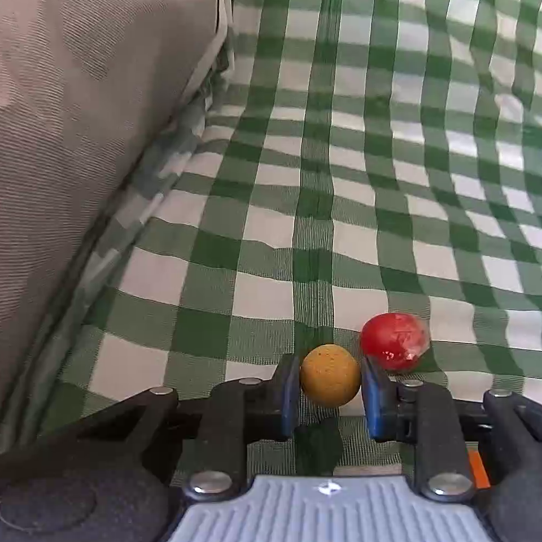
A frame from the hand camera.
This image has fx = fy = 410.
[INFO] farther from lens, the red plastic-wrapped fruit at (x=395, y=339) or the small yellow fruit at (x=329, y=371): red plastic-wrapped fruit
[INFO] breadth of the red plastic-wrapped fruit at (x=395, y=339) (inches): 1.4
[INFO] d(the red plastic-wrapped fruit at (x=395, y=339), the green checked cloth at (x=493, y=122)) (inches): 12.7
